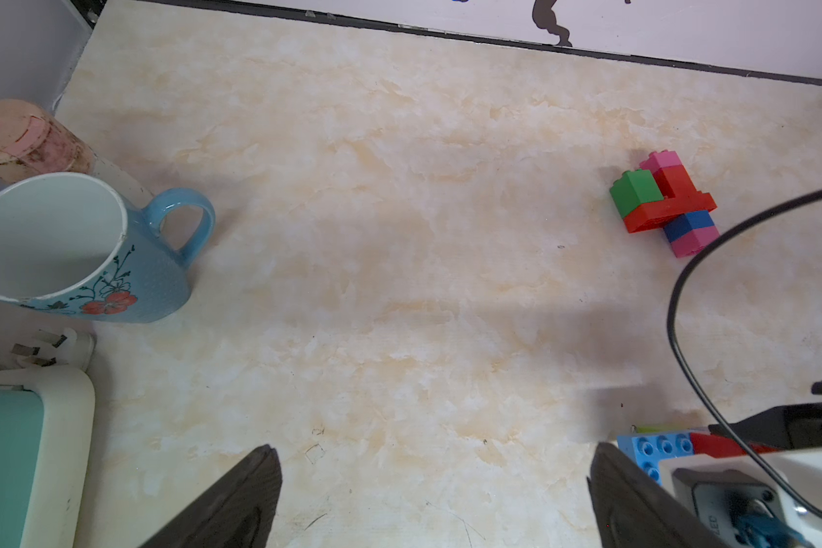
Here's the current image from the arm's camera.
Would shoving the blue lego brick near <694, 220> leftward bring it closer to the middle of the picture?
yes
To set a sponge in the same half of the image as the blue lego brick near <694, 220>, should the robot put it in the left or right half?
right
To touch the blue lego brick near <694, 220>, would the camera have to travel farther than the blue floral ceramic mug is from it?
yes
